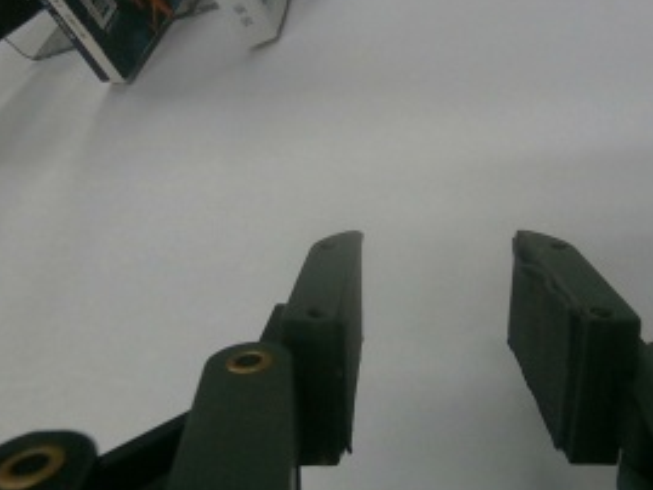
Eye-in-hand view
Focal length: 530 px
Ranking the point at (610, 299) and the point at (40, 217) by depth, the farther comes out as the point at (40, 217).
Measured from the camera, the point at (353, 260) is 9.2 centimeters away.
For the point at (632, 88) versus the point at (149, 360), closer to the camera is the point at (632, 88).
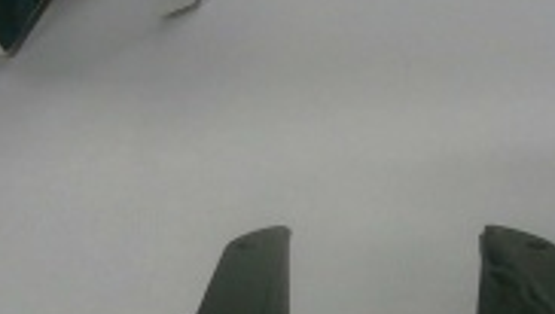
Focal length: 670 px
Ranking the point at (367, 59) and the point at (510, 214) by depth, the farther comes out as the point at (367, 59).
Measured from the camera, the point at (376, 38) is 20.7 centimeters away.
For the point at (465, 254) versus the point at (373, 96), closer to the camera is the point at (465, 254).
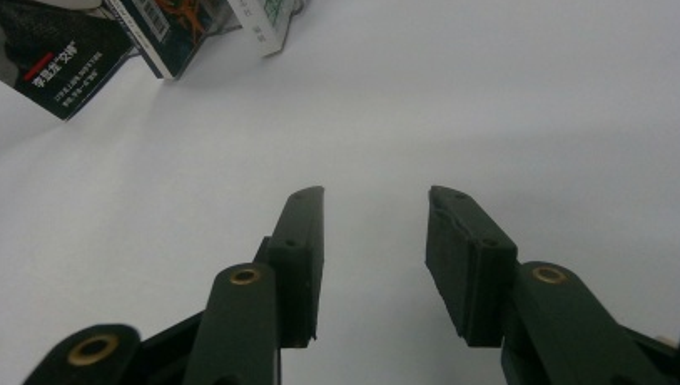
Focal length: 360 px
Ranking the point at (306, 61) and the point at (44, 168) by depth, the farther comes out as the point at (44, 168).
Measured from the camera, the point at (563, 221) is 12.4 centimeters away.
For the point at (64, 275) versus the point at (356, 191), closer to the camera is the point at (356, 191).
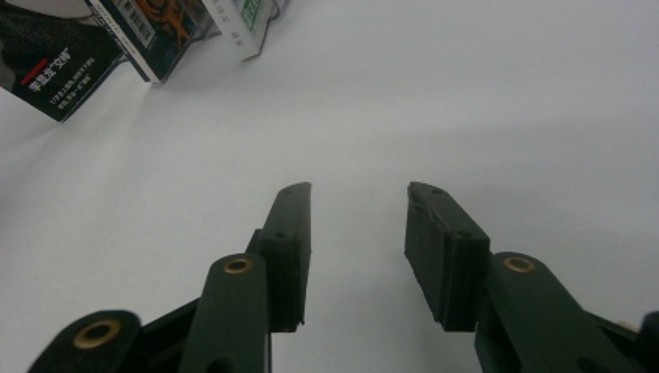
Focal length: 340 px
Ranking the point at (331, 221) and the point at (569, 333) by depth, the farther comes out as the point at (331, 221).
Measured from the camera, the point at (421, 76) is 17.3 centimeters away.
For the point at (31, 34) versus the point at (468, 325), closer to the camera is the point at (468, 325).
